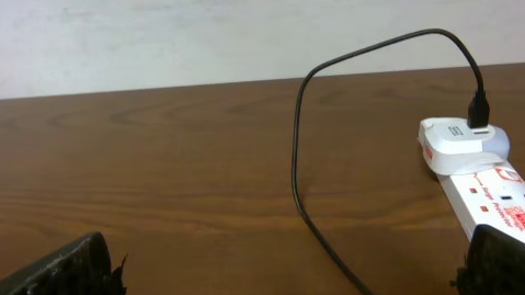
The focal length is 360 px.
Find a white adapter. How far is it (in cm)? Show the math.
Location: (464, 149)
Endpoints: (463, 118), (463, 173)
Span in the image = 173 - 118 = 55 px
Physical span ≈ 5.2 cm
Depth = focal length * physical span / span in the image = 360 * 5.2 / 55 = 34.0 cm
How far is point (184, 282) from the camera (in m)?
0.28
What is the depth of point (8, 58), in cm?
63.8
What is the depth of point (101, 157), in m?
0.46
